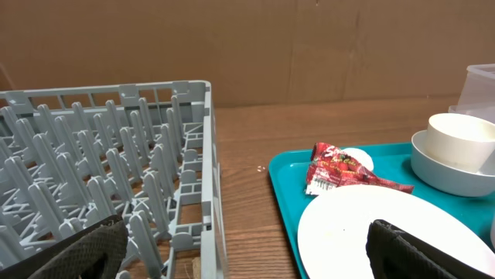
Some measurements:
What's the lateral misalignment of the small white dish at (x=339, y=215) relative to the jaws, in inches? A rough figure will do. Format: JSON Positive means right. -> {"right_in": 4}
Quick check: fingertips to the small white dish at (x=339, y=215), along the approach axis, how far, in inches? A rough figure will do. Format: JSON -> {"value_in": 6}
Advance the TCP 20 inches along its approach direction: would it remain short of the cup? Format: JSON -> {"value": false}
